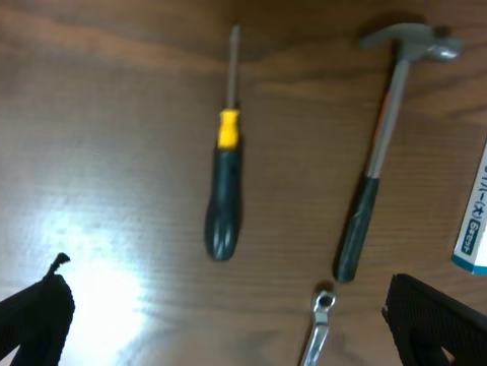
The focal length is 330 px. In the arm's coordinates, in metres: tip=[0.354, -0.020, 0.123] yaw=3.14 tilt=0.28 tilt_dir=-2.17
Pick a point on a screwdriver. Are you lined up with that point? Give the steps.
Screwdriver: pixel (223, 208)
Going straight down, the gripper lands at: (196, 194)
Offset right in the picture ≈ 0.016 m
Offset up in the picture ≈ -0.005 m
Picture right, in the arm's axes = (cos(yaw), sin(yaw)) = (cos(3.14), sin(3.14)) = (-1.000, 0.002)
Picture up, in the arm's axes = (-sin(yaw), cos(yaw)) = (-0.002, -1.000)
Move = offset right × picture right + offset up × picture up = 0.016 × (-1.000, 0.002) + (-0.005) × (-0.002, -1.000) = (-0.016, 0.005) m
Target = tip + move = (0.354, -0.020) + (-0.016, 0.005) = (0.338, -0.015) m
Distance to move = √((-0.016)² + 0.005²) = 0.017 m
Lined up (within 0.02 m)? 0.017 < 0.02, so yes
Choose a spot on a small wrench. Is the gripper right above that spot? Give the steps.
Small wrench: pixel (325, 299)
Going straight down, the gripper lands at: (196, 194)
Offset right in the picture ≈ 0.099 m
Offset up in the picture ≈ -0.087 m
Picture right, in the arm's axes = (cos(yaw), sin(yaw)) = (cos(3.14), sin(3.14)) = (-1.000, 0.002)
Picture up, in the arm's axes = (-sin(yaw), cos(yaw)) = (-0.002, -1.000)
Move = offset right × picture right + offset up × picture up = 0.099 × (-1.000, 0.002) + (-0.087) × (-0.002, -1.000) = (-0.099, 0.087) m
Target = tip + move = (0.354, -0.020) + (-0.099, 0.087) = (0.255, 0.067) m
Distance to move = √((-0.099)² + 0.087²) = 0.132 m
Lined up (within 0.02 m)? 0.132 ≥ 0.02, so no
